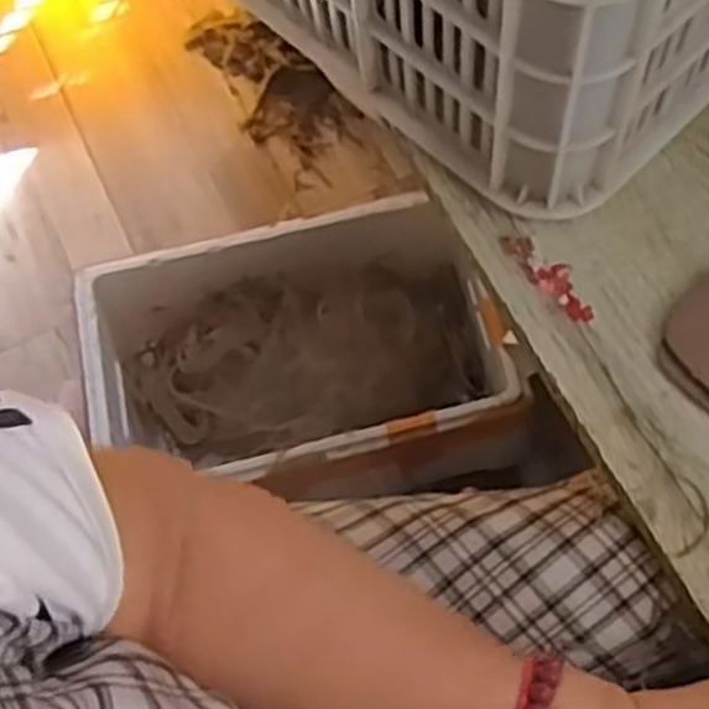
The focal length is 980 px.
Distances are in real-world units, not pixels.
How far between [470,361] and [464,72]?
0.610 metres

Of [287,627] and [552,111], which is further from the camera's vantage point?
[552,111]

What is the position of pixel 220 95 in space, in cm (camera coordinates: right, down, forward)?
(-18.5, -36.7, 141.1)

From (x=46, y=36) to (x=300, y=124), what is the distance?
1.453ft

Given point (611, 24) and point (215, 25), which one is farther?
point (215, 25)

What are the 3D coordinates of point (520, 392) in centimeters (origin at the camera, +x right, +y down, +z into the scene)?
(15.8, 3.6, 91.2)

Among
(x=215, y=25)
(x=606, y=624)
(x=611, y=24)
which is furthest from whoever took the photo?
(x=215, y=25)

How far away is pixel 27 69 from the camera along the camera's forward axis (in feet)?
4.807

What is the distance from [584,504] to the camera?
504 millimetres

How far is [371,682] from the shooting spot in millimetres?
358

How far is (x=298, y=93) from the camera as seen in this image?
53.39 inches

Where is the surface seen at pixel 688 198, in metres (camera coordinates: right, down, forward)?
(0.196, -0.091, 0.554)

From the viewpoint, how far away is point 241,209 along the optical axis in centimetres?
131.3

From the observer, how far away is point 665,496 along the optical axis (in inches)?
18.85

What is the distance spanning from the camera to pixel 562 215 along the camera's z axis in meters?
0.548

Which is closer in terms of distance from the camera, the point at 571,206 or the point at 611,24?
the point at 611,24

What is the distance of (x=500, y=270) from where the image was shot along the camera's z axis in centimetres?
54.6

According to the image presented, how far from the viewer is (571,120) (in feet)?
1.554

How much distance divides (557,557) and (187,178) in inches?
39.19

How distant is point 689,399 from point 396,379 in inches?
18.17

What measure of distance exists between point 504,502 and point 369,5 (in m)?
0.277

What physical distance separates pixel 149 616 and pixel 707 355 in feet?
1.023

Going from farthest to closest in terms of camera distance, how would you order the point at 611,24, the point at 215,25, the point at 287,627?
the point at 215,25
the point at 611,24
the point at 287,627
